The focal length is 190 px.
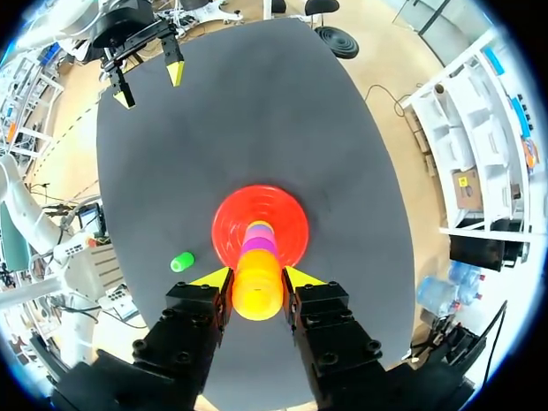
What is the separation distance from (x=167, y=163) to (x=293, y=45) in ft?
1.359

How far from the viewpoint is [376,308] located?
337mm

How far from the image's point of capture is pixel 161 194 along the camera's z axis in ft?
1.071

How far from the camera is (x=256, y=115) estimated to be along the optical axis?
335 mm

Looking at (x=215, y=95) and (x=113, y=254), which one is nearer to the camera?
(x=215, y=95)

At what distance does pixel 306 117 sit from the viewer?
0.338 meters

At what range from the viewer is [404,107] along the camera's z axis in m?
1.108

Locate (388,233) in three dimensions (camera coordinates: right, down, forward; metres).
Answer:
(0.243, 0.060, 0.340)

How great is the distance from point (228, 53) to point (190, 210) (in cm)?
38.4

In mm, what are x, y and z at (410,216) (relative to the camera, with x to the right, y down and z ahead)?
(1031, 91, 1134)

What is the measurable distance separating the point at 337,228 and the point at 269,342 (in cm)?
28.4

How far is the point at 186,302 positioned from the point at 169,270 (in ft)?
1.059

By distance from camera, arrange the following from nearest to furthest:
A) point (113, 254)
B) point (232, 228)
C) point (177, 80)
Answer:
point (177, 80), point (232, 228), point (113, 254)

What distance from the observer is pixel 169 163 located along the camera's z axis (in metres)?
0.328

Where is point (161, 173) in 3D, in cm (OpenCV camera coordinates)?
(-22.8, -6.4, 32.7)

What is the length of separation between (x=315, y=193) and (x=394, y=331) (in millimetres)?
443

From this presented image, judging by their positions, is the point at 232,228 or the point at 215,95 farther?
the point at 215,95

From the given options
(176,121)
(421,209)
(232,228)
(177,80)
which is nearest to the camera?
(177,80)

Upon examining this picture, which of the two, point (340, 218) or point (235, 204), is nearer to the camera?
point (235, 204)

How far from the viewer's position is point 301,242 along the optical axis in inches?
12.42

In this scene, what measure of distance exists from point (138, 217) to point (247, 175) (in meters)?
0.256

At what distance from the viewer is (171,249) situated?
1.067 feet

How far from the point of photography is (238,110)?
33.4 centimetres
